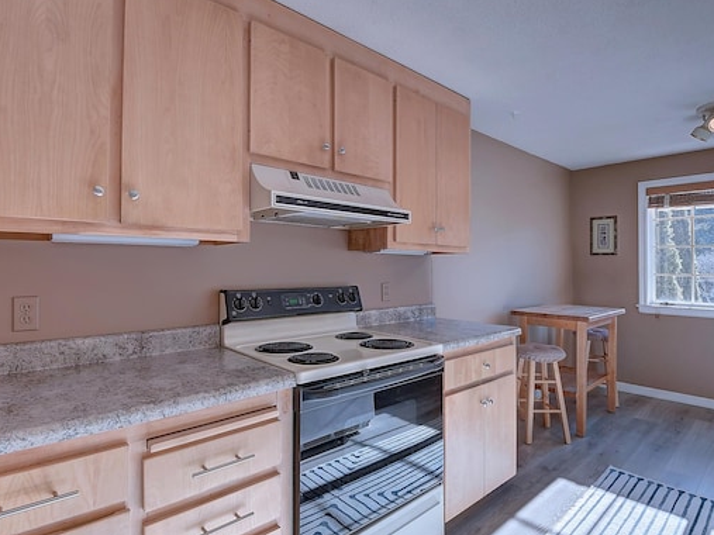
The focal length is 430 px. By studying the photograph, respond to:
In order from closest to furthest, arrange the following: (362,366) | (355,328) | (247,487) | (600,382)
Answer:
(247,487) → (362,366) → (355,328) → (600,382)

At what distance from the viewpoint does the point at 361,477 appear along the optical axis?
166 centimetres

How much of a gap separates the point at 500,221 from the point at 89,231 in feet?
10.3

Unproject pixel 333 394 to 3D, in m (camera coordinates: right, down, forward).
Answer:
(-0.08, 0.45, 1.52)

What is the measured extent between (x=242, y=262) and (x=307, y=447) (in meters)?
0.91

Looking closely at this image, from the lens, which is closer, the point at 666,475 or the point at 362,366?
the point at 362,366

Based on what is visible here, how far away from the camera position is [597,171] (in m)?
4.48

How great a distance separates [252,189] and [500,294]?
2.63 m

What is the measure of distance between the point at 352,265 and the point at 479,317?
146 cm

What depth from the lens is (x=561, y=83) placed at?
2.47 meters

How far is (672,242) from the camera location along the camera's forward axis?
4.11 m

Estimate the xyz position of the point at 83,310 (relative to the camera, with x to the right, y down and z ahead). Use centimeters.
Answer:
(-99, 15, 158)

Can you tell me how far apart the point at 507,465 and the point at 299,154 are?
205 centimetres

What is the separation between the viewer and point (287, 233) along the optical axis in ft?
7.09

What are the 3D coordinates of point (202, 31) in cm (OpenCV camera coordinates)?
(-57, -86, 155)

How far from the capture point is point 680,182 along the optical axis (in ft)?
13.0

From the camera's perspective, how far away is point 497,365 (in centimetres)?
233

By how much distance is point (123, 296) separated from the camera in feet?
5.47

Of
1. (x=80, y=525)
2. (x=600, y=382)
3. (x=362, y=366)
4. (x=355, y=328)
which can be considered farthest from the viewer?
(x=600, y=382)

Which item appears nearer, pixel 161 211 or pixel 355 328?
pixel 161 211

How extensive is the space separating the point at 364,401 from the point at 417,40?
5.50 feet

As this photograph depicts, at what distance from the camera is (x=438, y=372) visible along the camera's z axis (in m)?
1.93

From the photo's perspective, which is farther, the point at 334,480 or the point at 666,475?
the point at 666,475
